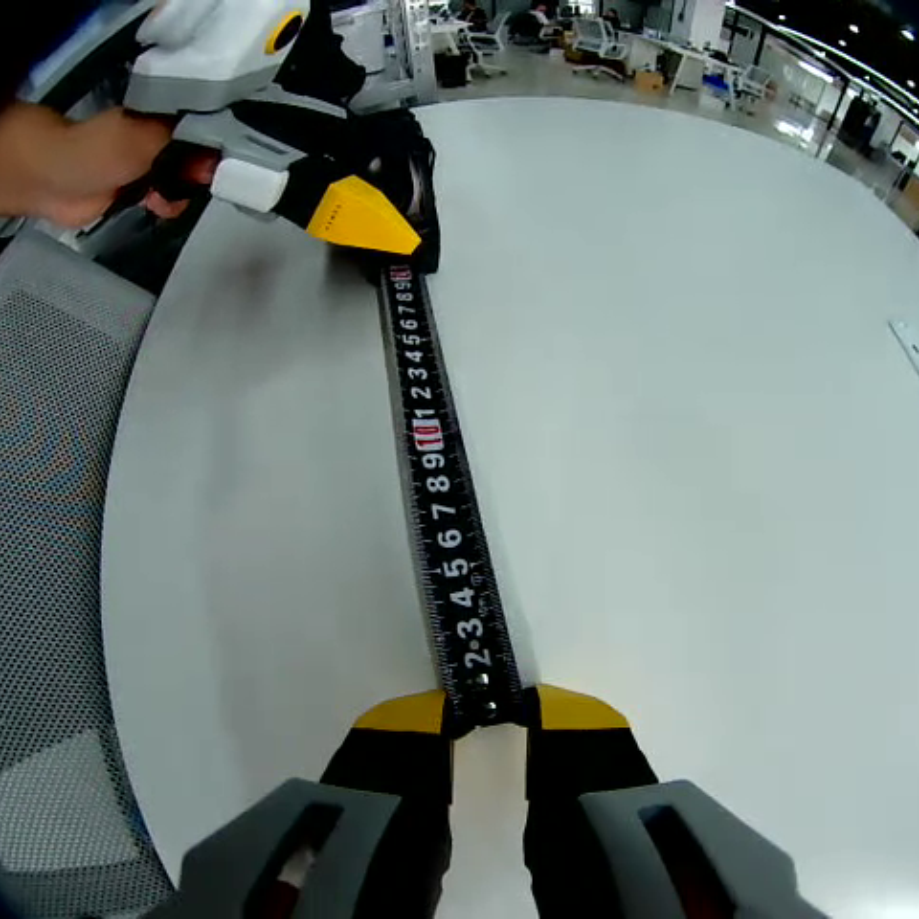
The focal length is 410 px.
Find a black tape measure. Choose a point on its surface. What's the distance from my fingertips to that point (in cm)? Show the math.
Where the fingertips would meet: at (503, 673), depth ≈ 12.5 cm
Black tape measure: at (470, 636), depth ≈ 10.8 cm
Forward = object depth - fingertip depth = 10.8 - 12.5 = -1.7 cm
Right of the fingertips ≈ -1.0 cm
Down from the fingertips ≈ -2.1 cm
Total distance = sqrt(forward^2 + right^2 + down^2) = sqrt((-1.7)^2 + (-1.0)^2 + (-2.1)^2) = 2.9 cm
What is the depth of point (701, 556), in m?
0.137
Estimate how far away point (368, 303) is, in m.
0.184
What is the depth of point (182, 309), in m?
0.203
